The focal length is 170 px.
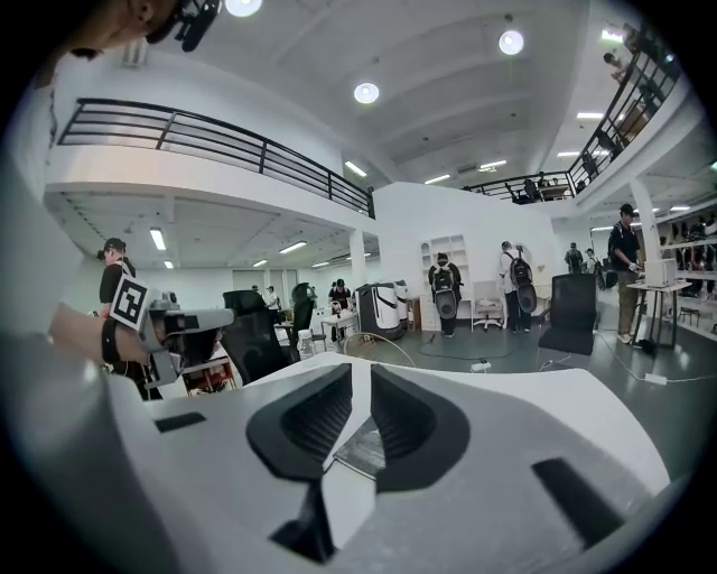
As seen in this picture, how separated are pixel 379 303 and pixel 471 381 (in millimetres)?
2554

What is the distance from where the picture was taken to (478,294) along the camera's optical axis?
298.5 centimetres

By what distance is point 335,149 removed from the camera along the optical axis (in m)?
3.85

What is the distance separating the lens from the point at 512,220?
258.9 centimetres

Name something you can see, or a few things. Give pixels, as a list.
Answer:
- notebook [364, 450]

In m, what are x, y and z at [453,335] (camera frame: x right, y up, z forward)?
(1.678, -0.998, 2.728)

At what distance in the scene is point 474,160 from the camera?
5410 mm

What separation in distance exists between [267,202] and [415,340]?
10.793 ft

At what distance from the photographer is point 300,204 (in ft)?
8.53

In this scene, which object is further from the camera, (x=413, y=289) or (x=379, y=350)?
(x=413, y=289)

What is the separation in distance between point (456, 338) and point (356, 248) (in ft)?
8.88

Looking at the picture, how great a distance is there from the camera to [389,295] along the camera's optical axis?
120.41 inches

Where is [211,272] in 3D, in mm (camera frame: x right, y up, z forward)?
(-5641, 281, 5166)

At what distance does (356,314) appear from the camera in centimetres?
346.1

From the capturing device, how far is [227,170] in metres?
1.63

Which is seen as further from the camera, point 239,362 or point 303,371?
point 239,362

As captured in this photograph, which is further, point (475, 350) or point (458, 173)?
point (458, 173)

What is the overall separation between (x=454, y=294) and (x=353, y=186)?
3591mm
